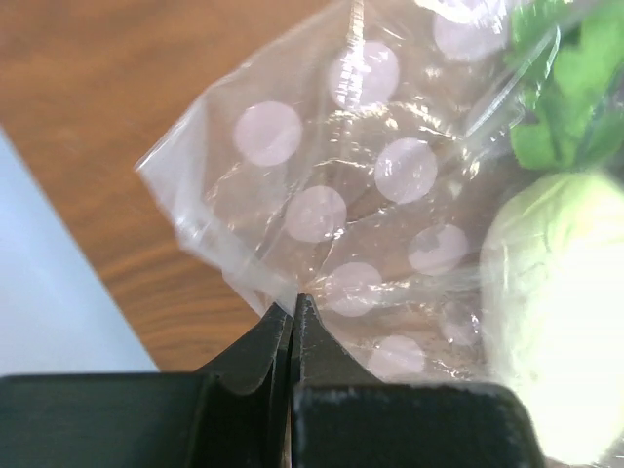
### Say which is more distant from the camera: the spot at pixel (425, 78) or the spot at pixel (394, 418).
The spot at pixel (425, 78).

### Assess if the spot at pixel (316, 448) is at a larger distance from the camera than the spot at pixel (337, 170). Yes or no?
No.

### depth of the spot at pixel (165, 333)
25.0 centimeters.

